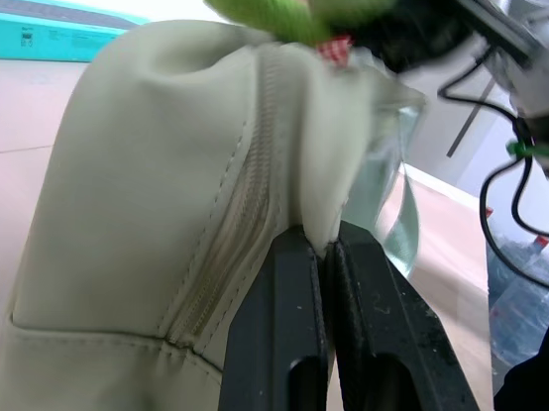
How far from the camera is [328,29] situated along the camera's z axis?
0.399ft

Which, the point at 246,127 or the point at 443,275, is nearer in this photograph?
the point at 246,127

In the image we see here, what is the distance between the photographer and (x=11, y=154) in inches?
11.88

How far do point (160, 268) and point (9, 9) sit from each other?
555mm

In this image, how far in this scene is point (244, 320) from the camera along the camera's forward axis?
0.210ft

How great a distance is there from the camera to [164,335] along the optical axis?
0.102 meters

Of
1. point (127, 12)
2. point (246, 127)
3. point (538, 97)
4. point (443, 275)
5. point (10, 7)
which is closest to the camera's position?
point (246, 127)

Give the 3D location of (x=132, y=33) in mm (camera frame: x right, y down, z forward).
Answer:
(-40, -48, 110)

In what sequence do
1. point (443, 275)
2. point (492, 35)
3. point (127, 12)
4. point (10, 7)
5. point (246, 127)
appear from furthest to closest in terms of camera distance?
1. point (127, 12)
2. point (10, 7)
3. point (443, 275)
4. point (492, 35)
5. point (246, 127)

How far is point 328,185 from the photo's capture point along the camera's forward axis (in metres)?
0.085

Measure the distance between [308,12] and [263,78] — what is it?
3.8 centimetres

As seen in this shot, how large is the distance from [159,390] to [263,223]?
55mm

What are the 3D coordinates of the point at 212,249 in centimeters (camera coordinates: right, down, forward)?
(-1.5, 1.1, 9.7)

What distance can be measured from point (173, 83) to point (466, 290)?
14.39 inches

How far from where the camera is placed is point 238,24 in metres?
0.120

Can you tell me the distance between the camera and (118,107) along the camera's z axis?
99 mm

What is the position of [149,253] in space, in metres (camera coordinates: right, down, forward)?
(-0.032, 0.012, 0.099)

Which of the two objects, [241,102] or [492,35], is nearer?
[241,102]

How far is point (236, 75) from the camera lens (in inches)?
3.84

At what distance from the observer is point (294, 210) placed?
3.65 inches

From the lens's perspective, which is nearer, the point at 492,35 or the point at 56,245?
the point at 56,245

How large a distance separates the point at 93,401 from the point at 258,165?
3.16 inches

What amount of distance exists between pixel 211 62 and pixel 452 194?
0.722 meters
